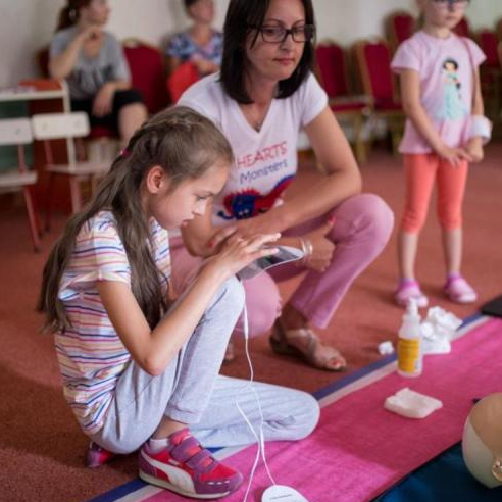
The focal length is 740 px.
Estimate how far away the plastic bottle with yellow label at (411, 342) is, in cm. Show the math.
Edges: (410, 299), (412, 376)
True size ≈ 20.6 cm
Apparent size = √((412 − 410)² + (376 − 299)²) = 77 px
Depth = focal length × true size ÷ apparent size = 740 × 20.6 ÷ 77 = 198.0 cm
